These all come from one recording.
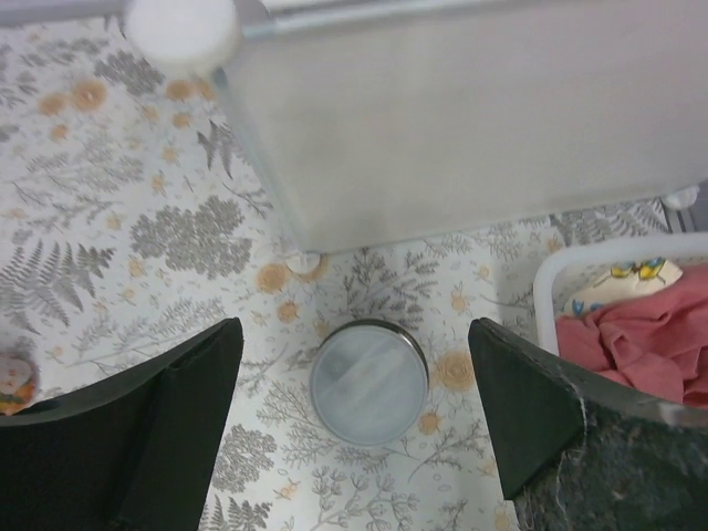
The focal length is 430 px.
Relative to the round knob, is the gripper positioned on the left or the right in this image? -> right
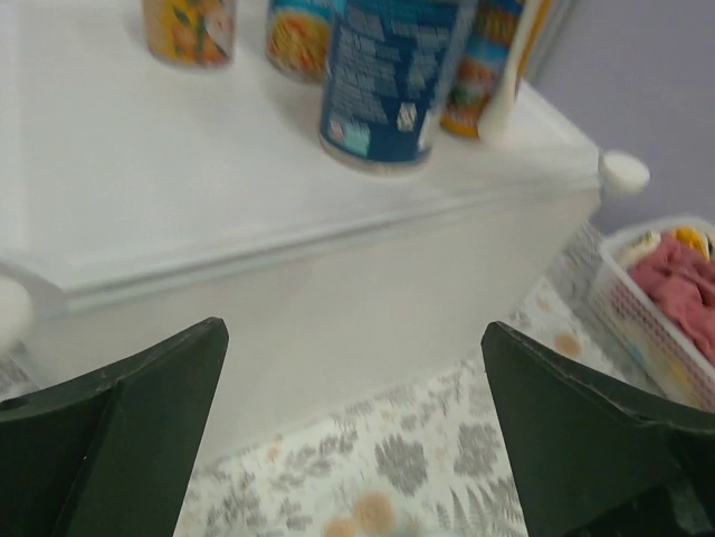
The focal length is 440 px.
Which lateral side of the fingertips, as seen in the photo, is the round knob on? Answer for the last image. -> right
